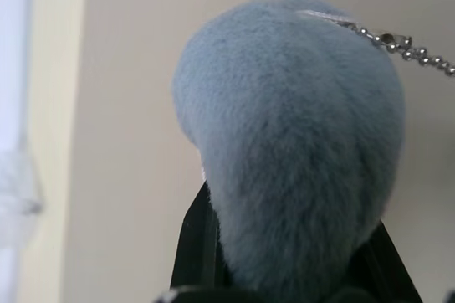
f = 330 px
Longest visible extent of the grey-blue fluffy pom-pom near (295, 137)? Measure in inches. Approx. 2.4 in
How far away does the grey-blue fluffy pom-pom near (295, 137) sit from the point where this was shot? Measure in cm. Approx. 5.6 cm
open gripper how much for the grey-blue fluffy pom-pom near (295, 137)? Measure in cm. Approx. 4.2 cm
